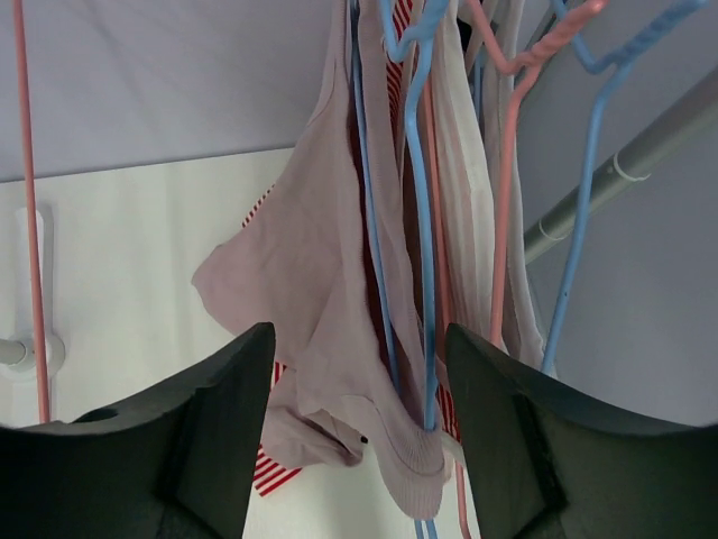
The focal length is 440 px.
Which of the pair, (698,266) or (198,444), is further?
(698,266)

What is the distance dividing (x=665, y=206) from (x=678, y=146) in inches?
8.22

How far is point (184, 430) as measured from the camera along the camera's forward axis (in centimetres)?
7.4

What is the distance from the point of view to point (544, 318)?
23.76 inches

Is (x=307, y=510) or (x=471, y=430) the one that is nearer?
(x=471, y=430)

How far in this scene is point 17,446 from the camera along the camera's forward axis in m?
0.042

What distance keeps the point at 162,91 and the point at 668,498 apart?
535 millimetres

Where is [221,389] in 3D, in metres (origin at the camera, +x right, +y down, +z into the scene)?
(-0.030, 0.024, 0.093)

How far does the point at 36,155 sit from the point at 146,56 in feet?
0.746

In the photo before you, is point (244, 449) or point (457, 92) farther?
point (457, 92)

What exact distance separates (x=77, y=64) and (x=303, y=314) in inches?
13.20

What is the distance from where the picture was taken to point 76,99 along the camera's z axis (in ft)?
1.487

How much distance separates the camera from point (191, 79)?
18.03 inches

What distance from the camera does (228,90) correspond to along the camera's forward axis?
484 mm

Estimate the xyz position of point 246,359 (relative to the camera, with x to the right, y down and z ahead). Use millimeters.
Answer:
(-30, 22, 112)

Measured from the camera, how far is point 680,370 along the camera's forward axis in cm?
39.5

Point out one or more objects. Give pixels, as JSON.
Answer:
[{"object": "blue hanger", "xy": [423, 202]}, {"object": "pink hanger", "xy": [499, 225]}]

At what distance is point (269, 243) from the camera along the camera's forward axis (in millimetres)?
548
